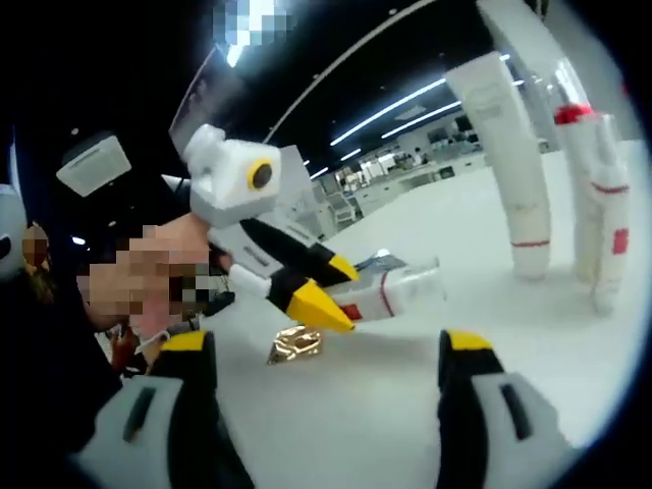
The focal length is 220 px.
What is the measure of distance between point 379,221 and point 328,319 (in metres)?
0.53

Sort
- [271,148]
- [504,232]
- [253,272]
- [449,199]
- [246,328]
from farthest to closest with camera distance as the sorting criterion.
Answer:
[449,199] → [246,328] → [504,232] → [271,148] → [253,272]

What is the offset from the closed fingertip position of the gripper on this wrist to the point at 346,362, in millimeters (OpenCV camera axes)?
(6, 43, 26)

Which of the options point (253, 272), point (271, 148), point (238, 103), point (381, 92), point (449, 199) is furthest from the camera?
point (381, 92)

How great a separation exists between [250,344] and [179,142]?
109.0 cm

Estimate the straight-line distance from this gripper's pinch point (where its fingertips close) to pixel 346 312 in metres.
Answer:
0.02

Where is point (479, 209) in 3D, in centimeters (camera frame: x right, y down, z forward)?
(29.8, -6.2, 33.2)

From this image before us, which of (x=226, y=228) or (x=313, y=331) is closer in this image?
(x=226, y=228)

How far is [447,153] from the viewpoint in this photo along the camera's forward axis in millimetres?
3917

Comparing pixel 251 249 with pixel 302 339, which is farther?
pixel 302 339

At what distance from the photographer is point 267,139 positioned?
4.06m

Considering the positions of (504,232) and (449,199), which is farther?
(449,199)

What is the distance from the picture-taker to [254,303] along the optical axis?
40.2 cm

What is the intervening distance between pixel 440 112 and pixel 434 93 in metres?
0.54

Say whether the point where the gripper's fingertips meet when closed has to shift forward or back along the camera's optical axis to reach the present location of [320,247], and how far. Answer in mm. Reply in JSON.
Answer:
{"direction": "forward", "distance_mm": 66}

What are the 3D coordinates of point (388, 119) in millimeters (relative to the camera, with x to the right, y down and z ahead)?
(1490, -2850, 4282)

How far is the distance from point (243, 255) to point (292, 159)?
4.96m

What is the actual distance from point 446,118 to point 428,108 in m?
0.48

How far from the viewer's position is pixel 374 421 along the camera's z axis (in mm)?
90

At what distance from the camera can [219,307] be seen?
445 mm

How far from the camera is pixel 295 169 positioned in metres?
4.68

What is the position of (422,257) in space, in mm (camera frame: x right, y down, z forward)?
(135, 22, 275)

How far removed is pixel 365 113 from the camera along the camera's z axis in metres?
4.08

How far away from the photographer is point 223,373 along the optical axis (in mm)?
192

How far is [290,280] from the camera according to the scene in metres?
0.15

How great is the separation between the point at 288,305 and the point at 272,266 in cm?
3.1

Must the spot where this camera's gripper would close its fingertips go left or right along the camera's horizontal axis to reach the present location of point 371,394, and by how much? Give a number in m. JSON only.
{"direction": "right", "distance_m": 0.019}
